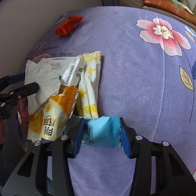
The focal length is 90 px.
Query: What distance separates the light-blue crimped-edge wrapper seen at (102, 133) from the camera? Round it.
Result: The light-blue crimped-edge wrapper seen at (102, 133) sits about 4in away.
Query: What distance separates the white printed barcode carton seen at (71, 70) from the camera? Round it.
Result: The white printed barcode carton seen at (71, 70) sits about 6in away.
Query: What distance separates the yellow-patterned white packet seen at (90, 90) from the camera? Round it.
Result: The yellow-patterned white packet seen at (90, 90) sits about 6in away.
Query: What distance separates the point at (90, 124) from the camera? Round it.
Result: The point at (90, 124) sits about 4in away.
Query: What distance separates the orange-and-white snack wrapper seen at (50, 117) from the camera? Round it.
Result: The orange-and-white snack wrapper seen at (50, 117) sits about 4in away.
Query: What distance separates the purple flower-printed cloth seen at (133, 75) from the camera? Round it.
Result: The purple flower-printed cloth seen at (133, 75) sits about 6in away.
